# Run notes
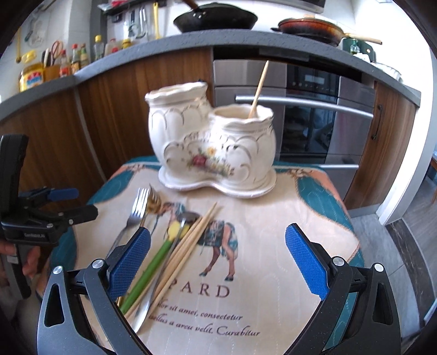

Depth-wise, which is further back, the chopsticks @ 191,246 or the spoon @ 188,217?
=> the spoon
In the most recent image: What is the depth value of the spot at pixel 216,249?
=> 7.0 inches
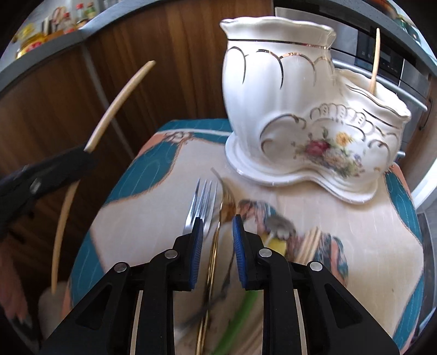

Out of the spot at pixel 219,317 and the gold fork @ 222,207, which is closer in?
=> the spot at pixel 219,317
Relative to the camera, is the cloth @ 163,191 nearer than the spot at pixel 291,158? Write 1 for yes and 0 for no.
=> 0
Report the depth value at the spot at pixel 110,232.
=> 5.9 inches
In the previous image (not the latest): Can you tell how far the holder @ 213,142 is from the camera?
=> 7.6 inches
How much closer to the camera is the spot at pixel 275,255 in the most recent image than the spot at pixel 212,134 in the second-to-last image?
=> 4.6 inches
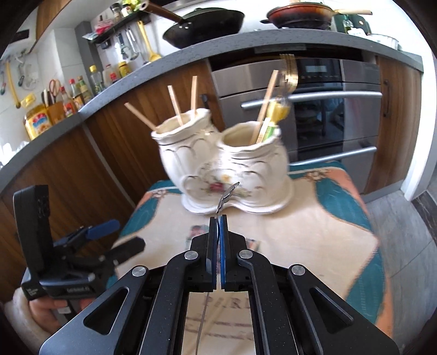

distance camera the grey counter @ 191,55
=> 12.5 inches
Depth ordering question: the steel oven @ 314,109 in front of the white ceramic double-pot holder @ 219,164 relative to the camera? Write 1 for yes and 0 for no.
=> 0
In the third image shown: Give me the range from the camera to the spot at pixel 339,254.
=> 5.9 inches
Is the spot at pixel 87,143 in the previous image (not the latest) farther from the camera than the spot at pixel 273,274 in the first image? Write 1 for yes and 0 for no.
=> 0
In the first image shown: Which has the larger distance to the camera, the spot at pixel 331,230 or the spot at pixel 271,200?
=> the spot at pixel 271,200
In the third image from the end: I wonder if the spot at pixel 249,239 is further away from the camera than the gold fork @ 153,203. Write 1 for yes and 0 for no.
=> 0
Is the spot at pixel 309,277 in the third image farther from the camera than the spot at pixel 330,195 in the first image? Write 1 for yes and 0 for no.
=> 0
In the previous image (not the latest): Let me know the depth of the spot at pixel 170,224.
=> 6.1 inches
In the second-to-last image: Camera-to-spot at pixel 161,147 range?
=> 8.8 inches
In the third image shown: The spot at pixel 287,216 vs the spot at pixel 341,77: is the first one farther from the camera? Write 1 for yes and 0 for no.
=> 0
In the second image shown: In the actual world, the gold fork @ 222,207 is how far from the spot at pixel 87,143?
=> 5.0 inches
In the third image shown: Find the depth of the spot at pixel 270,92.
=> 7.9 inches
